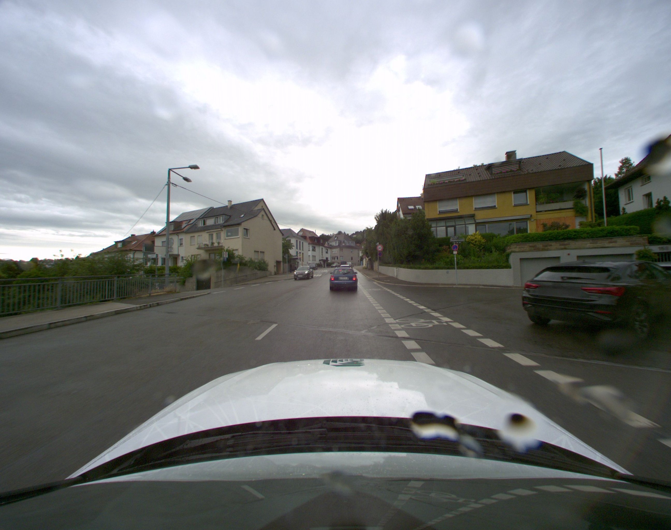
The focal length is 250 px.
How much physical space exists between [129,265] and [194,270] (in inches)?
658

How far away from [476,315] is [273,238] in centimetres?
3492

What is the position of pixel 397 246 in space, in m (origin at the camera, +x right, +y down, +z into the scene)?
(5.66, -1.67, 24.74)

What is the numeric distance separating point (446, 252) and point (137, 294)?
22.3 metres

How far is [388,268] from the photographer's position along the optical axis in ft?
97.1

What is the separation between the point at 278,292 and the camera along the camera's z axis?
15.1m

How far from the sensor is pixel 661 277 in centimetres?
574

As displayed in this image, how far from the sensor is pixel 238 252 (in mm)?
33180

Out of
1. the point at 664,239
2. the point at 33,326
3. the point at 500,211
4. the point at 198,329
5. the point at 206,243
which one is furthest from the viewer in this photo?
the point at 206,243

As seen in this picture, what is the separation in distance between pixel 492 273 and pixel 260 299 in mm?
16624

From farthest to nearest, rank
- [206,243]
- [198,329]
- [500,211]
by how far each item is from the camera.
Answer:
[206,243] > [500,211] > [198,329]

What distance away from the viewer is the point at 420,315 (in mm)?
7630

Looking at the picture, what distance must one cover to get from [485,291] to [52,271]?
90.7 ft

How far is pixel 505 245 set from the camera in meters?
21.3

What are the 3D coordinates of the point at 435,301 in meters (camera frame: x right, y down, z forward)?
(3.93, 1.54, 10.32)

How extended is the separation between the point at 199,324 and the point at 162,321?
1.65 metres

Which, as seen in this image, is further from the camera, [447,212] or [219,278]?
[219,278]

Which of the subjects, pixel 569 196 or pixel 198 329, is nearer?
pixel 198 329

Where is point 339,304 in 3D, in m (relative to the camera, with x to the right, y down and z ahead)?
(-0.04, 1.59, 9.96)

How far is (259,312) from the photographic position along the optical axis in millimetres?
8565

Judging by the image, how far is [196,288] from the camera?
30.5m

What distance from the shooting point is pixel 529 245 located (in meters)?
17.8

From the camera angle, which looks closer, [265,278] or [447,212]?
[447,212]
